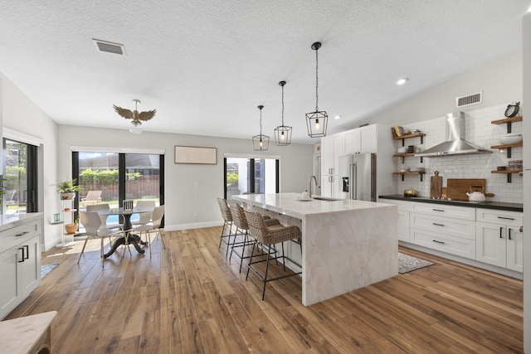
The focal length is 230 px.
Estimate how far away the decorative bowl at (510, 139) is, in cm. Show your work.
Edge pixels: (499, 141), (522, 137)
Actual size ≈ 32.1 cm
Size in the image = sqrt((522 - 499)^2 + (141 - 137)^2) = 23 px
Distance = focal length * actual size / size in the image = 230 * 32.1 / 23 = 321.0 cm
